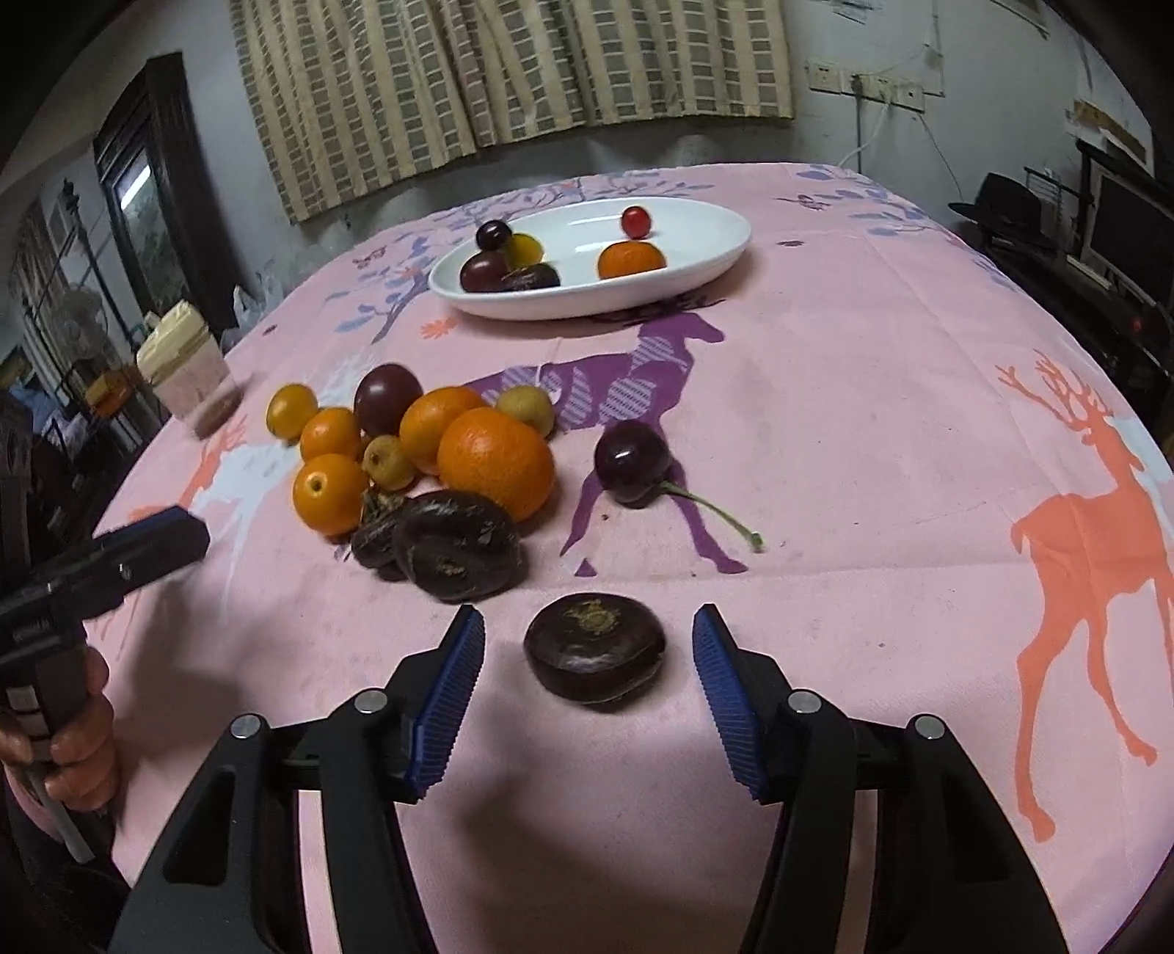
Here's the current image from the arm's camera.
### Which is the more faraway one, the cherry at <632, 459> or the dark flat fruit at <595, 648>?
cherry

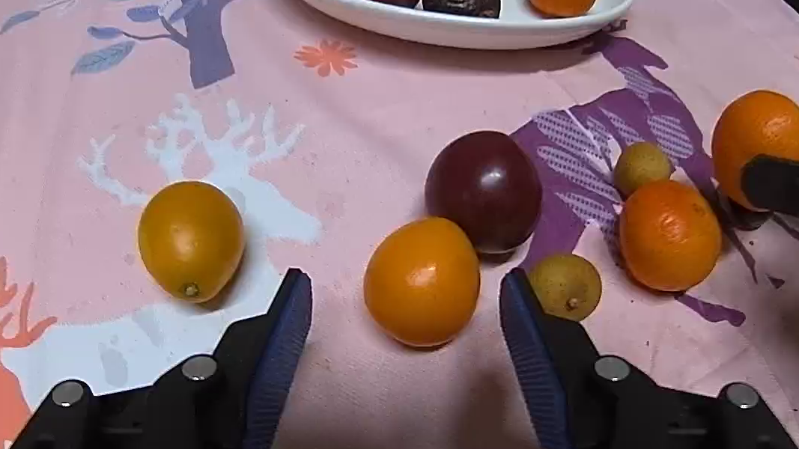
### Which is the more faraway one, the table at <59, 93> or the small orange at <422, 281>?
table

